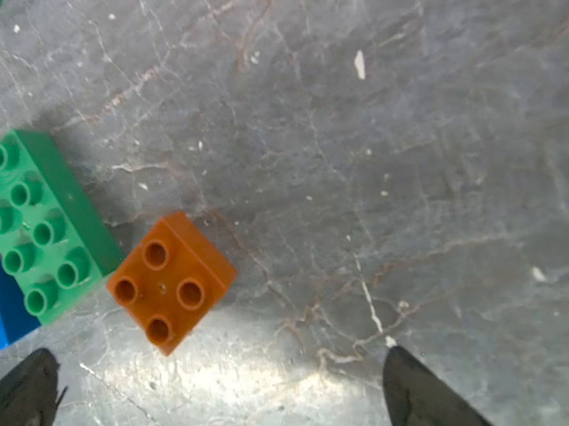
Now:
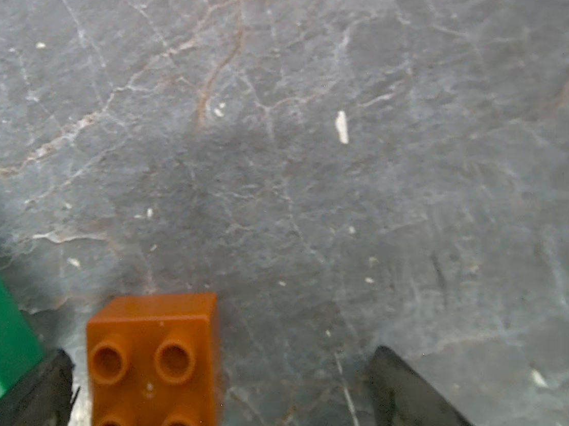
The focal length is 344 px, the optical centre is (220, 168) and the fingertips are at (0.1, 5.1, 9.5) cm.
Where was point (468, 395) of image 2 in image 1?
[471, 288]
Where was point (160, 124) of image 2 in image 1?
[207, 73]
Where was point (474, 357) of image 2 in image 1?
[478, 256]
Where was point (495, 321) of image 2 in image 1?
[497, 225]
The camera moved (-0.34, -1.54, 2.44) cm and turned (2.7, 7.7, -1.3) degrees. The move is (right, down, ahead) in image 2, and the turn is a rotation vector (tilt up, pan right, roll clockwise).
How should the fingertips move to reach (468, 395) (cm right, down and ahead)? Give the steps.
In image 1: (471, 288)
Lens distortion: small
Corrected for the turn = (471, 288) rotated by (-2.7, -7.7, 1.3) degrees = (407, 301)
Disparity in y = 301 − 395 = -94 px
Pixels from centre = 301 − 168 = 133 px
Depth = (focal length × move down − pixels from centre × move ahead) ÷ disparity = (344 × (-1.54) − 133 × 2.44) ÷ (-94) = (-529.76 − 324.52) ÷ (-94) = -854.28 ÷ (-94) = 9.1 cm
Right of the camera ≈ 6.6 cm
Down from the camera ≈ 5.6 cm
From the fingertips = (right, down, depth) − fingertips = (6.6, 5.6, 9.1) − (0.1, 5.1, 9.5) = (6.5, 0.5, -0.4) cm
Between the fingers? no
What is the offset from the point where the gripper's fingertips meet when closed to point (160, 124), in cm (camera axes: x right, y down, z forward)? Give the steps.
In image 1: (207, 73)
Lens distortion: small, but non-square pixels can throw off triangulation
Depth by eye ≈ 10.7 cm
Right of the camera = (x − centre x) × depth ÷ focal length = (160 − 220) × 10.7 ÷ 344 = -1.9 cm
Down from the camera = (y − centre y) × depth ÷ focal length = (124 − 168) × 10.7 ÷ 344 = -1.4 cm
From the fingertips = (right, down, depth) − fingertips = (-1.9, -1.4, 10.7) − (0.1, 5.1, 9.5) = (-2.0, -6.5, 1.2) cm
Between the fingers? no
